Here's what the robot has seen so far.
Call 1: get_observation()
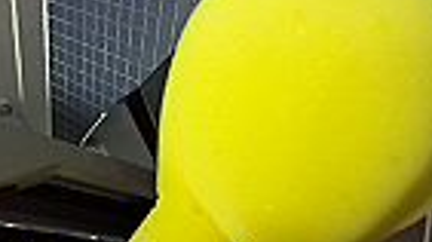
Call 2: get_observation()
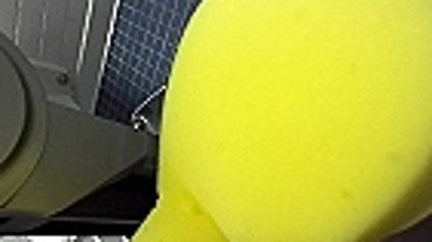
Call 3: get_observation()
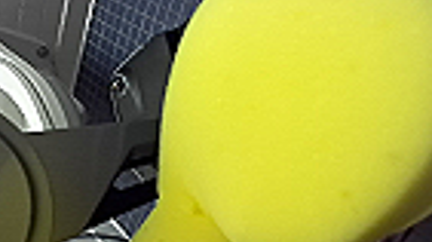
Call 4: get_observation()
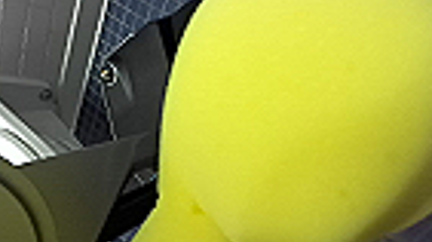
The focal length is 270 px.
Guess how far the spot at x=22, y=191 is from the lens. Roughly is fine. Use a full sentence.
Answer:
The photo places the spot at x=22, y=191 at a depth of 0.14 meters.
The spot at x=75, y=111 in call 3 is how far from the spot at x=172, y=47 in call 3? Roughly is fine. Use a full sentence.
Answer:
A string stretched from the spot at x=172, y=47 in call 3 to the spot at x=75, y=111 in call 3 would measure 0.35 meters.
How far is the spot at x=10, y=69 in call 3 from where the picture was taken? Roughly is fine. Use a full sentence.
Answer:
Relative to the camera, the spot at x=10, y=69 in call 3 sits at a depth of 0.69 meters.
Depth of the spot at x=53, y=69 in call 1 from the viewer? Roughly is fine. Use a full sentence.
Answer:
The camera depth at the spot at x=53, y=69 in call 1 is 1.08 meters.
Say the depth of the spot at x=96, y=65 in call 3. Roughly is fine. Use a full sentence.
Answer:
The z-distance from the camera to the spot at x=96, y=65 in call 3 is 1.20 meters.
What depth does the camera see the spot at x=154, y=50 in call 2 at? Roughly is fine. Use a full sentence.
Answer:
Relative to the camera, the spot at x=154, y=50 in call 2 sits at a depth of 1.02 meters.
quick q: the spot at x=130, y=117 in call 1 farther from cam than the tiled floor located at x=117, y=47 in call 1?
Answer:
No
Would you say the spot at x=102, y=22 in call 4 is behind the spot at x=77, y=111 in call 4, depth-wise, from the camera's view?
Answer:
No
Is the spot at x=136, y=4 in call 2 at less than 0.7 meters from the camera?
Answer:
No
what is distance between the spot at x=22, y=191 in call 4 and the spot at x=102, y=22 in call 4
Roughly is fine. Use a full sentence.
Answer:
The direct distance between the spot at x=22, y=191 in call 4 and the spot at x=102, y=22 in call 4 works out to 1.08 meters.
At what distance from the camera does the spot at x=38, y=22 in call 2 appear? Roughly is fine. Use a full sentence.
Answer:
The distance between the lens and the spot at x=38, y=22 in call 2 is 0.95 meters.
